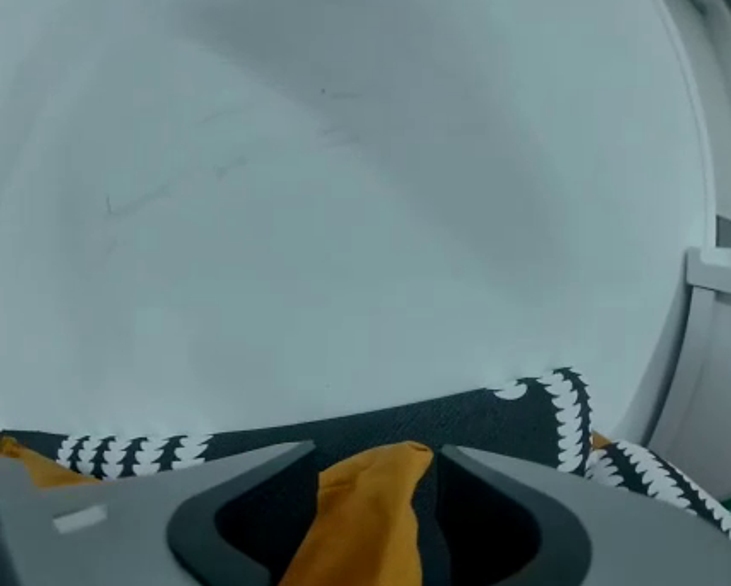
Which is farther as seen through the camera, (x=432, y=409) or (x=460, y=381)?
(x=460, y=381)

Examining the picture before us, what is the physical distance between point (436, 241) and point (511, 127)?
178 millimetres

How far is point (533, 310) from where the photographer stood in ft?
0.973

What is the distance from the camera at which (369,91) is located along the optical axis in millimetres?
247

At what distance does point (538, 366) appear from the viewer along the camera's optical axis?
0.981 feet

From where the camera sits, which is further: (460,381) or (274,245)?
(460,381)

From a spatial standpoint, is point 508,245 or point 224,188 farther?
point 508,245

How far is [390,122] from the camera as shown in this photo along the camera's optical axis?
0.832 ft

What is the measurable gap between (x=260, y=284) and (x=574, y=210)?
0.404 meters

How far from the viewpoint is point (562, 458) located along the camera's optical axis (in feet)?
0.716

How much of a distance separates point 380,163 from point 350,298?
0.144m

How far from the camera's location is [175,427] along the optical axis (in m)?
0.267

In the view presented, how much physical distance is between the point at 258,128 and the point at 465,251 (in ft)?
0.843

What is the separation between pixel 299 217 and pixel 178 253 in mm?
139

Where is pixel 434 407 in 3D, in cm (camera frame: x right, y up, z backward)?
(7.5, -12.3, -25.5)

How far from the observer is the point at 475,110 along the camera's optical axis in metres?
0.259

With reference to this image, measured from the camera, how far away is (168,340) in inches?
10.23

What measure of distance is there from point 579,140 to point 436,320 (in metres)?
0.330

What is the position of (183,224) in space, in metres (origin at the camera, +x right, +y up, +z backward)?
(-0.194, 0.078, -0.248)

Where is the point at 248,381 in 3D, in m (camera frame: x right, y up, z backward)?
(-0.136, -0.099, -0.272)

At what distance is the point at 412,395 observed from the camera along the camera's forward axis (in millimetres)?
287
